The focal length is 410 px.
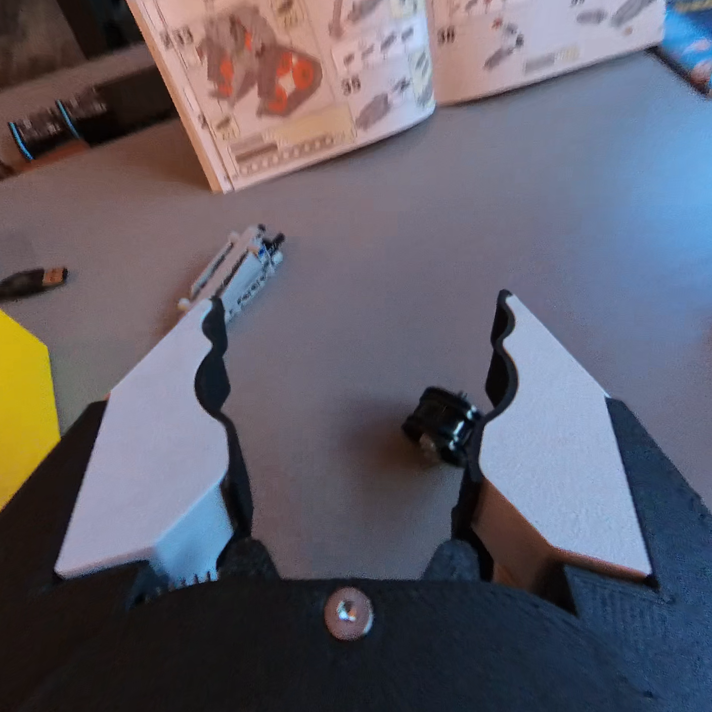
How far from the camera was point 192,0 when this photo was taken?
24.0 cm

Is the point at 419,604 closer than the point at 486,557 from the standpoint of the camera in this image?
Yes

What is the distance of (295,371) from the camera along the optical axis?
0.710 feet

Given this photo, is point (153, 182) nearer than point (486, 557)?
No

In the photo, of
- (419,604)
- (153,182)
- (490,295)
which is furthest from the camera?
(153,182)

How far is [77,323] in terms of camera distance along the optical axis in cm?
25.4

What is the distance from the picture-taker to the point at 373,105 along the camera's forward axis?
0.883 ft

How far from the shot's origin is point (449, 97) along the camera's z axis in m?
0.30

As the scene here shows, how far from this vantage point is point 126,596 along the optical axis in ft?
0.19

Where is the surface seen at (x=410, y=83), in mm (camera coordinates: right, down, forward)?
(39, -190, 271)

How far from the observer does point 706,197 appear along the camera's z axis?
0.23m

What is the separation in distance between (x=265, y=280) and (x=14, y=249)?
7.95 inches

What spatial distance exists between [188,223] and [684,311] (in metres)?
0.30

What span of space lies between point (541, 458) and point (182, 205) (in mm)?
300

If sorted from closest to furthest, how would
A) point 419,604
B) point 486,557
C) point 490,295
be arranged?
1. point 419,604
2. point 486,557
3. point 490,295

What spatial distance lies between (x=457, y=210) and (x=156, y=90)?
327mm

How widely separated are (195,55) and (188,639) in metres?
0.32

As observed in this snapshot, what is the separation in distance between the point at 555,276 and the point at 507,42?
0.19 meters

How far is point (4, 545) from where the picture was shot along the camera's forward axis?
0.07m

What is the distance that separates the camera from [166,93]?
1.223ft

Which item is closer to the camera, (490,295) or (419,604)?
(419,604)

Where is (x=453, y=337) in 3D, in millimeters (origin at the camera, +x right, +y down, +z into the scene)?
(51, -10, 212)

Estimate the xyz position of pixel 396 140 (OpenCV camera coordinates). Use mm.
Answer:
(31, -161, 292)
